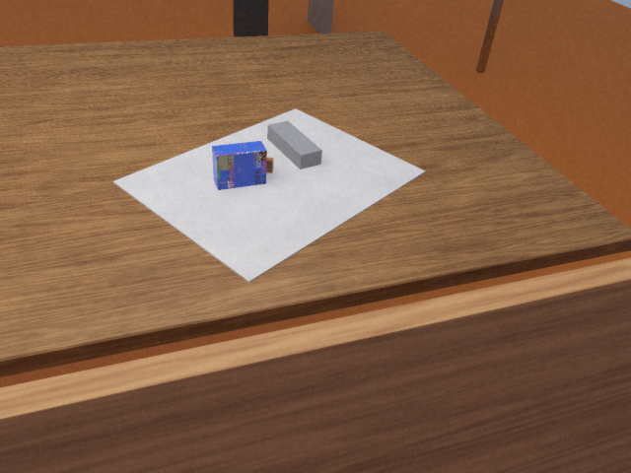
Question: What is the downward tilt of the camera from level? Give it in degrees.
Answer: 38

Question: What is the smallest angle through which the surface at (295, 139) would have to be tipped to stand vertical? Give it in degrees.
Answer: 90

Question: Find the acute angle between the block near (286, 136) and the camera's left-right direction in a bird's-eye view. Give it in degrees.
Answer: 58

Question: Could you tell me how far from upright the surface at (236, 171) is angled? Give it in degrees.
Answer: 0

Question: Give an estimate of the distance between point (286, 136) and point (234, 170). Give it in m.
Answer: 0.14

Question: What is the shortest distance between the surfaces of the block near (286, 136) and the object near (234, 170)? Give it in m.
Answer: 0.06

